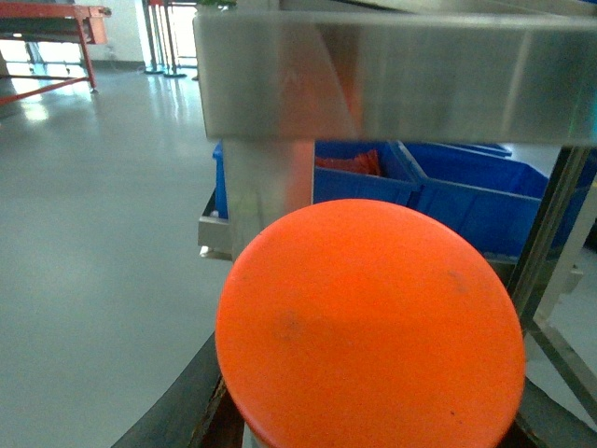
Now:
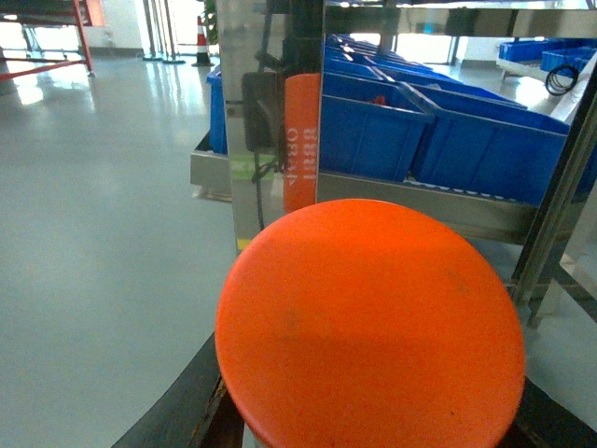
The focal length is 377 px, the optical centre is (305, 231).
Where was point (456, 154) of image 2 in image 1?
[441, 215]
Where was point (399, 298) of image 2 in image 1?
moved
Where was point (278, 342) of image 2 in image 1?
moved
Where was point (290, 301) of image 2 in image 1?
moved
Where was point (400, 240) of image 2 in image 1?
moved
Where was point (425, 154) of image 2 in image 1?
hidden
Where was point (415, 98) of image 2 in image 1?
[404, 159]
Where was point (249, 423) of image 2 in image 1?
on the gripper
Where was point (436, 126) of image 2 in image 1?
[421, 194]
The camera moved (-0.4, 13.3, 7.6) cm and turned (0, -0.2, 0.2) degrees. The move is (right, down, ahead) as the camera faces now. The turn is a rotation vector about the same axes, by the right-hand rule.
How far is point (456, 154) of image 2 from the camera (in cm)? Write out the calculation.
Same point in image 1: (441, 215)
Lens distortion: small
Without the rotation = (441, 215) rotated by (0, 0.2, -0.2) degrees = (442, 215)
Disparity in y = 215 - 154 = 61 px
Pixels from centre = 215 - 231 = -16 px
Depth = (focal length * move down - pixels from centre * move ahead) / disparity = (377 * 13.3 - (-16) * 7.6) / 61 = (5014.1 - (-121.6)) / 61 = 5135.7 / 61 = 84.2 cm
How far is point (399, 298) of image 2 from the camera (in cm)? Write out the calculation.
Same point in image 1: it moved, so can't triangulate
Depth by eye ~ 6.4 cm
